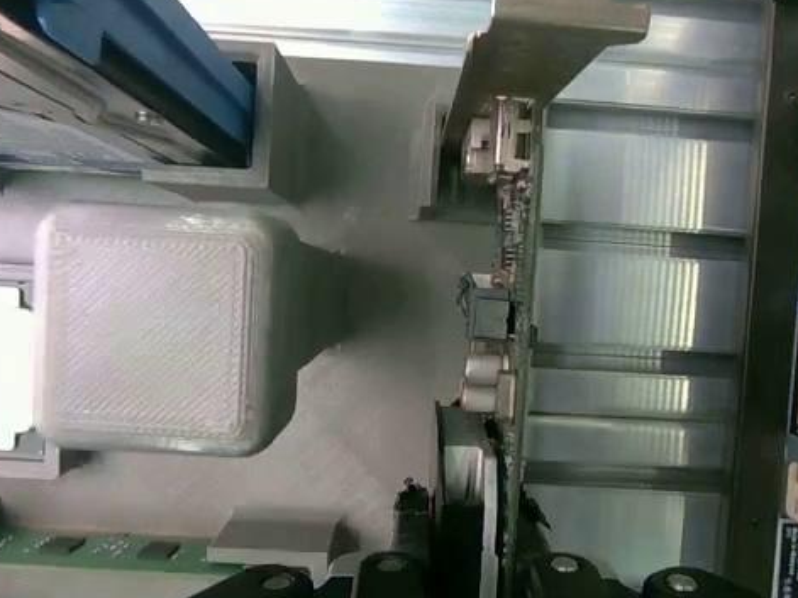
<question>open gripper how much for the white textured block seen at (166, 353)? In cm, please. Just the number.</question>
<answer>2.8</answer>
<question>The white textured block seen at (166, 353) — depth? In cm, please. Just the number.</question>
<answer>7.3</answer>
